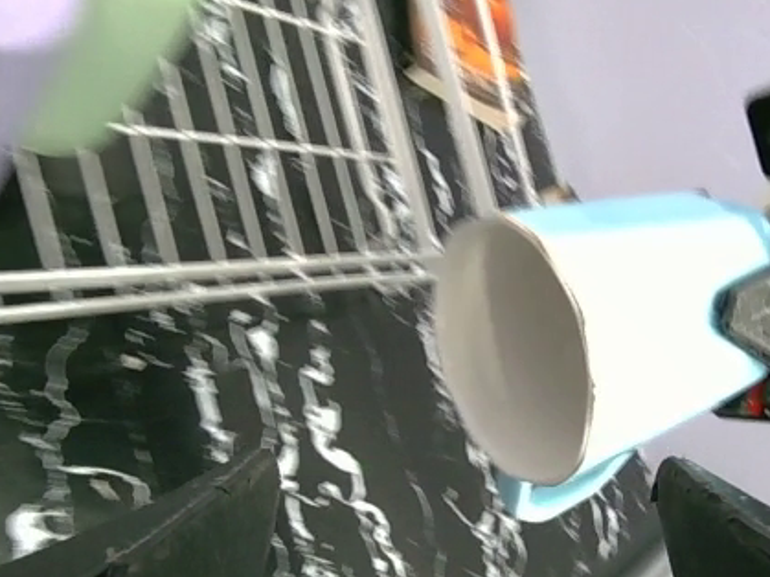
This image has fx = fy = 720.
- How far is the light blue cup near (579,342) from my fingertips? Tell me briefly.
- The light blue cup near (579,342) lies roughly 2.1 in from the fingertips.
